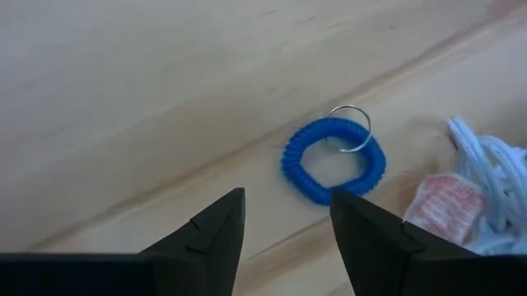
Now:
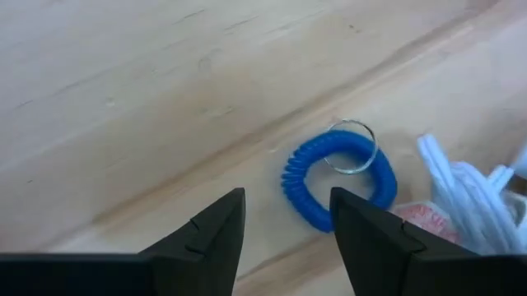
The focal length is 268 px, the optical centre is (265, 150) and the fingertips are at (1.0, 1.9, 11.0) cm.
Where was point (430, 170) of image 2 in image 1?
[461, 145]
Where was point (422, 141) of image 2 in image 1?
[453, 122]
